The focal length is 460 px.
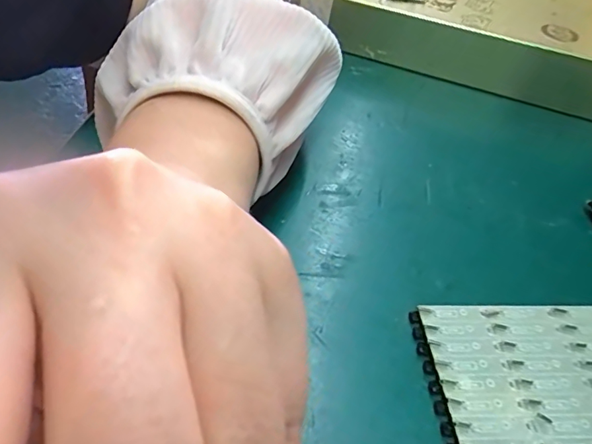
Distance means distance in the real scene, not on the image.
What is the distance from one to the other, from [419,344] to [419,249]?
5.4cm

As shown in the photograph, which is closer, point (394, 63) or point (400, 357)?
point (400, 357)

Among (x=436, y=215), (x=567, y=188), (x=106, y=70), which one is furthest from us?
(x=567, y=188)

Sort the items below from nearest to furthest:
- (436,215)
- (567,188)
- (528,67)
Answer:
(436,215) → (567,188) → (528,67)

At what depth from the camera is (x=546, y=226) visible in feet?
0.907

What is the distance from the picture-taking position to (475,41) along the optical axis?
1.119 feet

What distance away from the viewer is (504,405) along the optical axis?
0.198 metres

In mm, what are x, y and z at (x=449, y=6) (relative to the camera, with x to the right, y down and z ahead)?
(145, -206, 445)

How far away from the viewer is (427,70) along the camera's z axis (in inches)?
14.20

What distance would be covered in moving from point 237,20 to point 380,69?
0.643 feet

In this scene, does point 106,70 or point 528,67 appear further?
point 528,67

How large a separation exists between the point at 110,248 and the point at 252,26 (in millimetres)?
153

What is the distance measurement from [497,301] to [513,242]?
0.157 ft

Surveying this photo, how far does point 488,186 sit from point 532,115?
0.319 ft

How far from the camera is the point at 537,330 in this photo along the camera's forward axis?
22.3 centimetres

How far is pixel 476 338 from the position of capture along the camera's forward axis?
21.5cm

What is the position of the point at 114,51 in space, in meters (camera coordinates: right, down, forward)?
(-0.087, -0.082, 0.210)

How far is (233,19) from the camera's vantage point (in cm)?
19.2

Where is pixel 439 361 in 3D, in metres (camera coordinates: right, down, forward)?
(0.059, 0.058, 0.205)

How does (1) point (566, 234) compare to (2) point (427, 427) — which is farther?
(1) point (566, 234)

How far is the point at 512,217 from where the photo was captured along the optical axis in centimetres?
27.6

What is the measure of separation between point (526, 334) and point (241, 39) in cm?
18.1

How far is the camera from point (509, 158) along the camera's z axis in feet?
1.011
